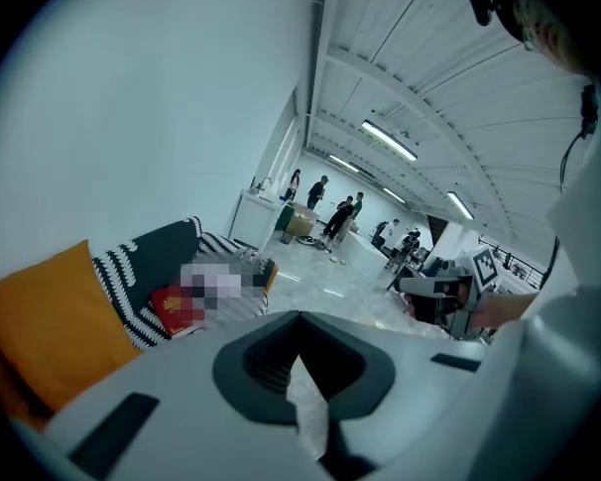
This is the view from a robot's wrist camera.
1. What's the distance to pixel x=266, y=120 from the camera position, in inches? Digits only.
50.1
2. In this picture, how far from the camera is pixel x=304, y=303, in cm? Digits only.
160.4
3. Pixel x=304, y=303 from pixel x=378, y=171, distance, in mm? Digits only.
5059
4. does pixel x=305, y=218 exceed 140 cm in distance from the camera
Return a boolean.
true
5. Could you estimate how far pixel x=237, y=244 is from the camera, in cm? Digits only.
99.9
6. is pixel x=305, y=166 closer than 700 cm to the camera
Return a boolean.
true
